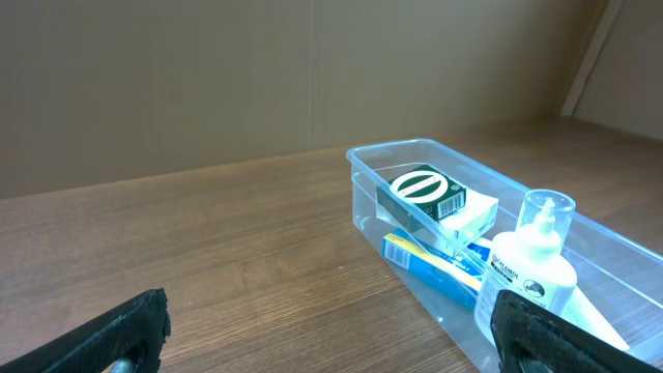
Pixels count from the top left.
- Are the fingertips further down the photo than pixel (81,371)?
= no
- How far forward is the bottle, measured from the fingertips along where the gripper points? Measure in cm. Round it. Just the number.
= 11
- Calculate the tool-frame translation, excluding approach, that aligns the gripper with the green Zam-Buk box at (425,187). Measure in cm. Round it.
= 9 right, 7 down
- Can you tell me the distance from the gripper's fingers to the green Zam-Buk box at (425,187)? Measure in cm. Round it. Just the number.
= 26
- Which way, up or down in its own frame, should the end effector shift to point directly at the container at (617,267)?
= down
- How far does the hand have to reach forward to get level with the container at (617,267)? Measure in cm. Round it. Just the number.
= 14
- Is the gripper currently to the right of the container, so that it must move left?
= no
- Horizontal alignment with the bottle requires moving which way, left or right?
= right
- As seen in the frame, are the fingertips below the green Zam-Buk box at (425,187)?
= yes
